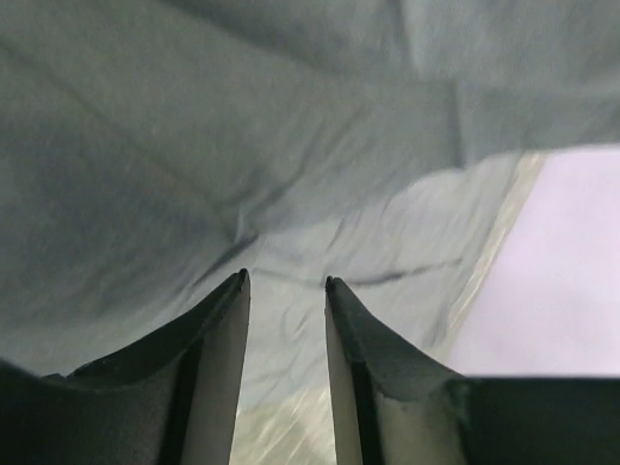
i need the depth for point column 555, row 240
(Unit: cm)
about 67.4 centimeters
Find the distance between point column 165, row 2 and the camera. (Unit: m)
about 0.137 meters
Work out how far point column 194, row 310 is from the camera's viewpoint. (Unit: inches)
about 4.3 inches
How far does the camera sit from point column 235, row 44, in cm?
about 16.2 centimeters
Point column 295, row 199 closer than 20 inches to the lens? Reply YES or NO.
YES
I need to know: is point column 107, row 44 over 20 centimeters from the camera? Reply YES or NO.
NO
